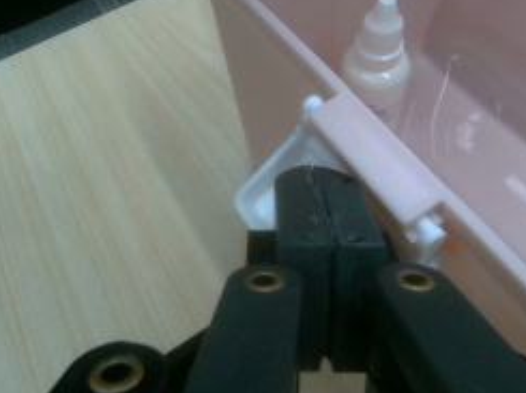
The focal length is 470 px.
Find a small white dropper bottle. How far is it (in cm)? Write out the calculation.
Position in the image: (376, 61)
Endpoints: (350, 47), (409, 66)
Apparent span = sqrt((409 - 350)^2 + (66 - 47)^2) = 62 px
Physical span ≈ 2.7 cm
Depth = focal length * physical span / apparent span = 470 * 2.7 / 62 = 20.5 cm
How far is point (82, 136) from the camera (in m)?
0.267
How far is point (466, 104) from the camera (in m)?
0.254
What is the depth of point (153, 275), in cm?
21.9
